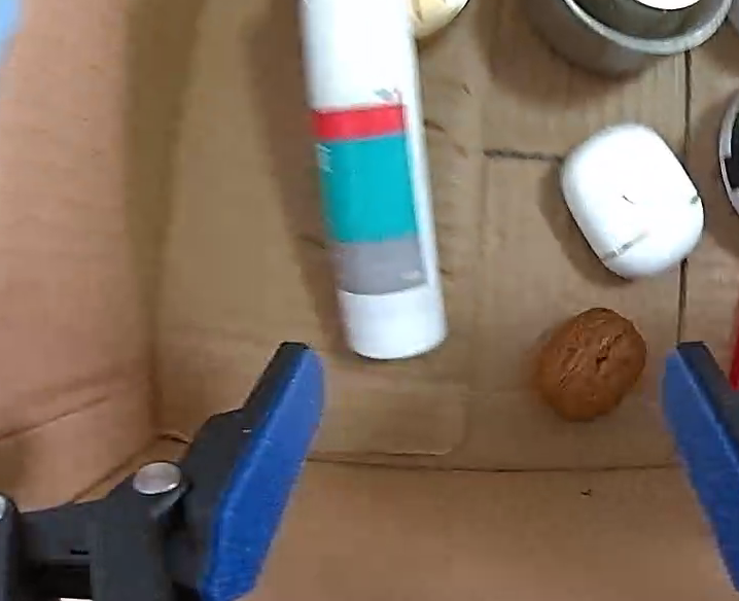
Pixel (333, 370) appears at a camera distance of 0.230 m.
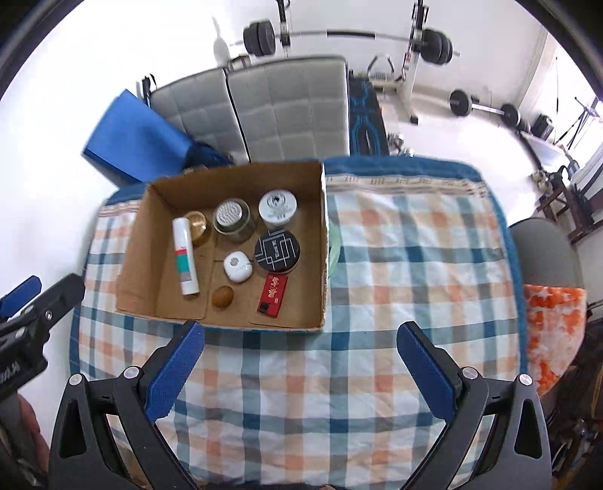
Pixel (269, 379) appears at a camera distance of 0.331 m.
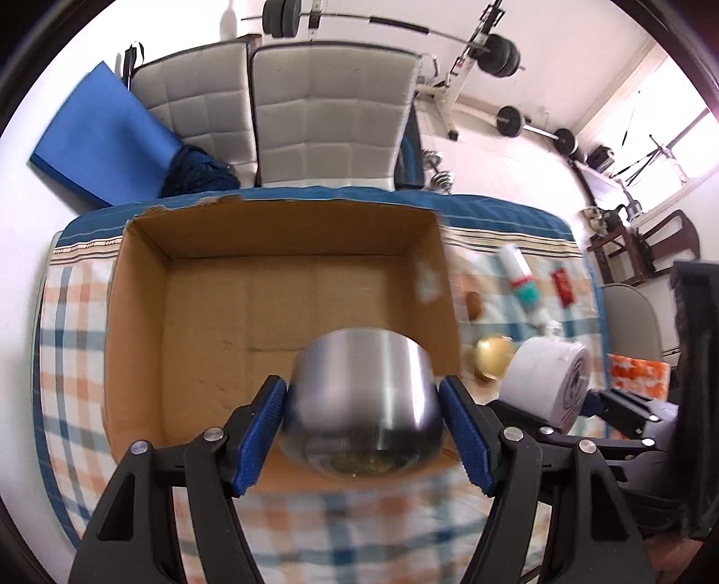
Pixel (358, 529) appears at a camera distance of 0.257 m.
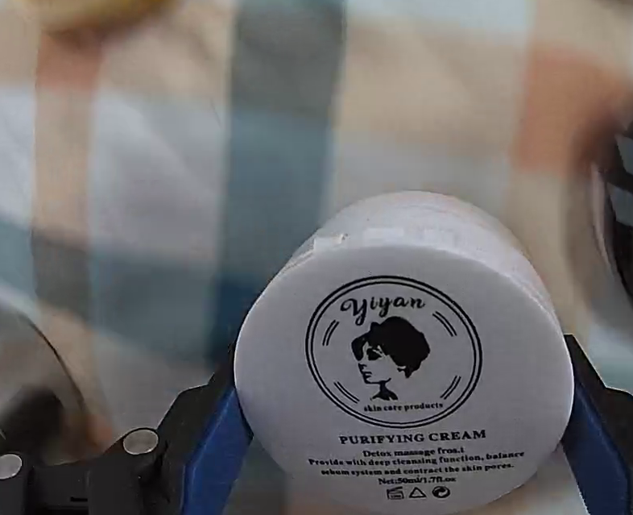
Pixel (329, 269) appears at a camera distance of 0.085 m.
